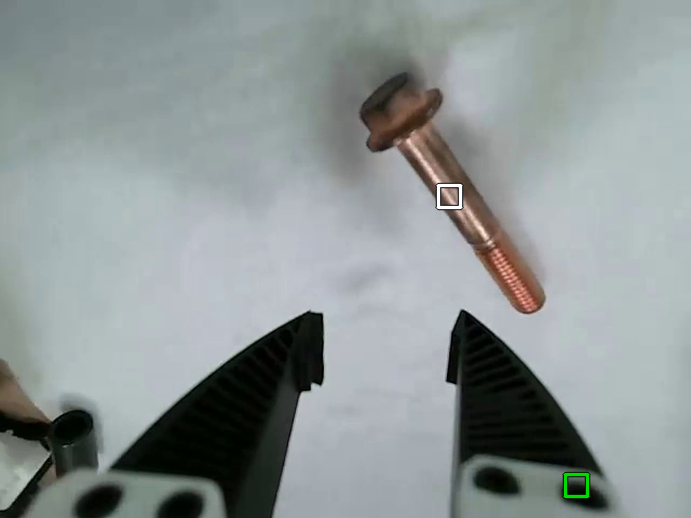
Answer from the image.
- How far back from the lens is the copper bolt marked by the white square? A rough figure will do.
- 13 cm
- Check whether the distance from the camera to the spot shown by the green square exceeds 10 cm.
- no
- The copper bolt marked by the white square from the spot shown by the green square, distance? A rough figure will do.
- 8 cm
